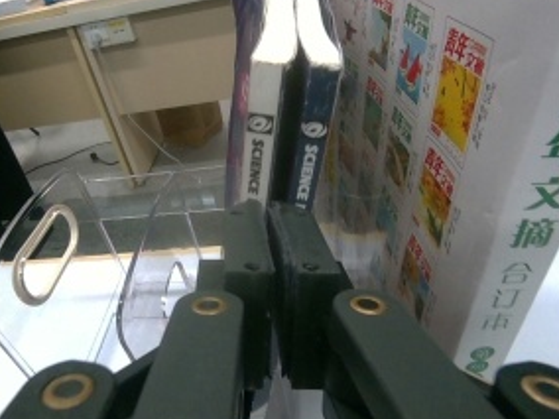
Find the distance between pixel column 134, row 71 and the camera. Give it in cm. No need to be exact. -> Approximately 147 cm.
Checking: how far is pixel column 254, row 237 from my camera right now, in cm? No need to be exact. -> Approximately 9 cm.
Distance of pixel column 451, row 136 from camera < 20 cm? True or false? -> True.
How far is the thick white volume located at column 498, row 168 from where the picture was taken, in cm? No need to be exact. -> Approximately 11 cm.
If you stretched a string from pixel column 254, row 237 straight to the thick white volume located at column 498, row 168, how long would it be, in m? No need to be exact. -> Approximately 0.06 m.
